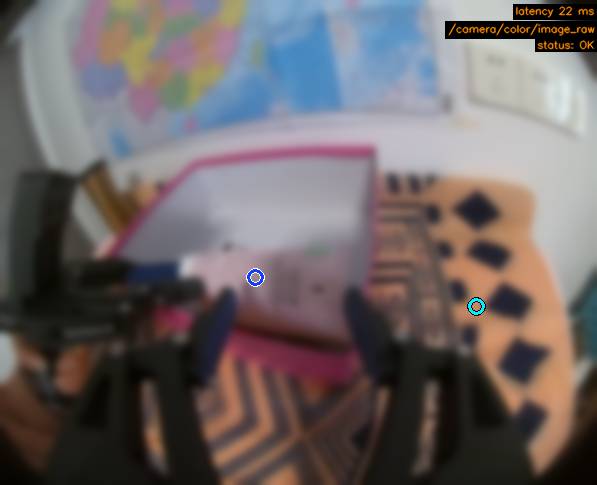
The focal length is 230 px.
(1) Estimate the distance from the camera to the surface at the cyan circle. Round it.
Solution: about 0.18 m
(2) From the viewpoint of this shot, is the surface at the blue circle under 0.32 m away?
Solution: yes
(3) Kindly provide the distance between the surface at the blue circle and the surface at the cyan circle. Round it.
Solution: about 0.23 m
